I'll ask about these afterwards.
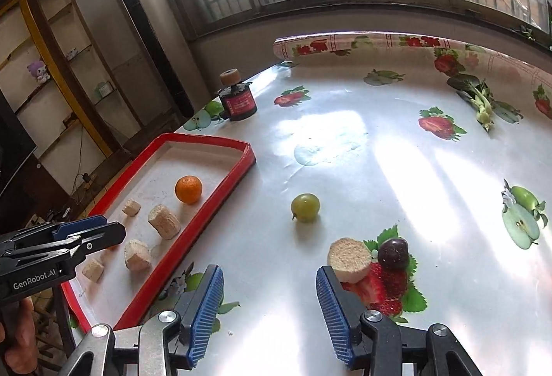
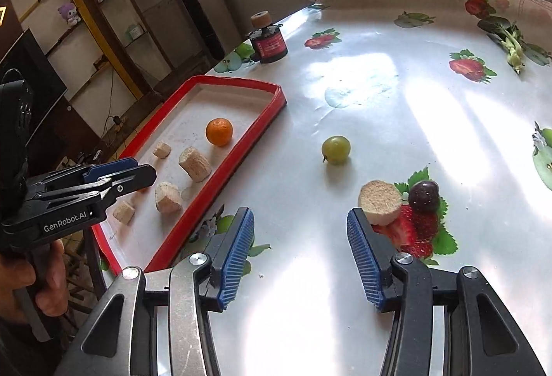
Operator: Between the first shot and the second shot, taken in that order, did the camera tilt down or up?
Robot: Down.
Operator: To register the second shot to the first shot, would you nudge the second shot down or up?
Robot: Down.
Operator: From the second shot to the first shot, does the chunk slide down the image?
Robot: Yes.
